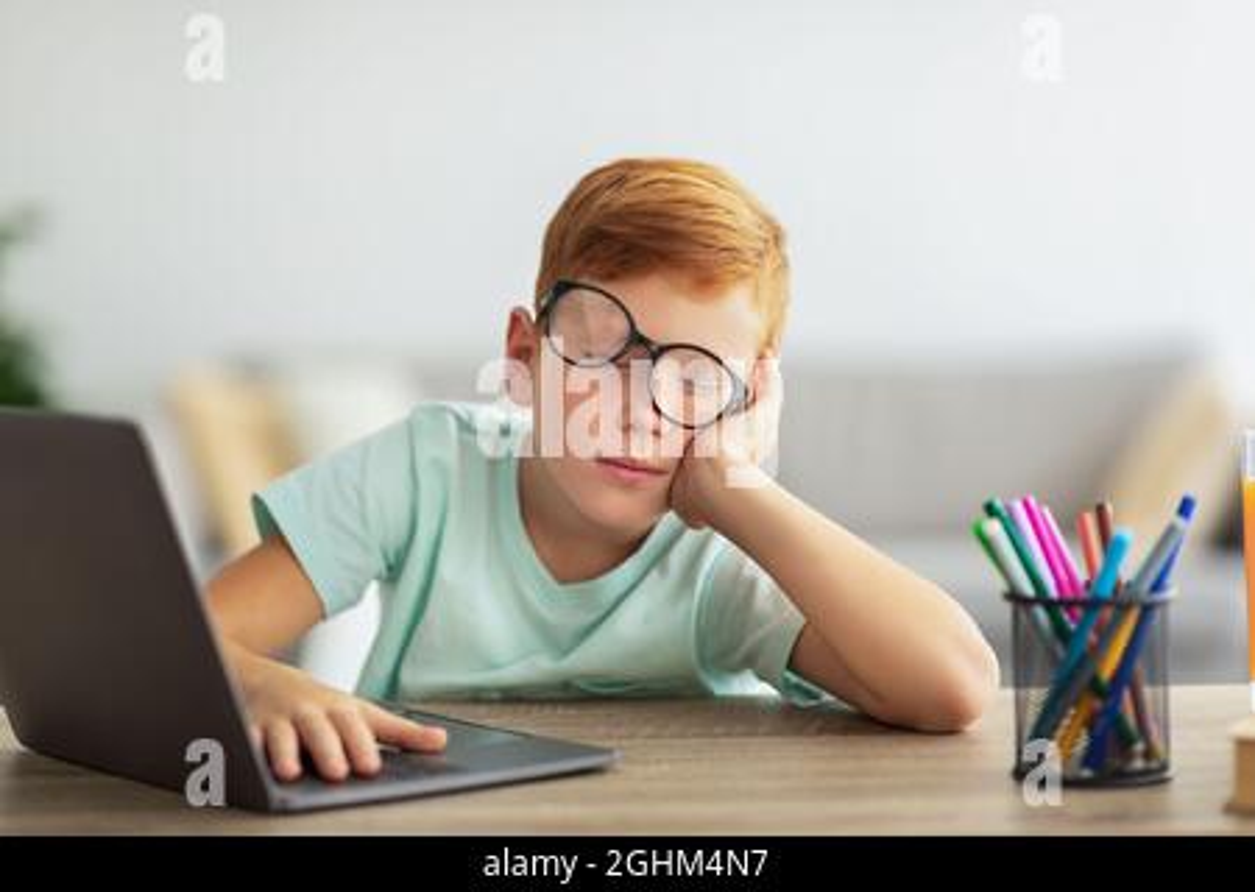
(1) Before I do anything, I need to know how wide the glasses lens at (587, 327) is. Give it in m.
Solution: 0.05 metres
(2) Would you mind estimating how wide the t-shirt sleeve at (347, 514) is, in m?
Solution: 0.12 metres
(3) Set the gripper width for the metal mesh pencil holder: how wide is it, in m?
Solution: 0.08 metres
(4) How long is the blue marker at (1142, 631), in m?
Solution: 0.15 metres
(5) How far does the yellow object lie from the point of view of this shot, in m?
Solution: 1.67 metres
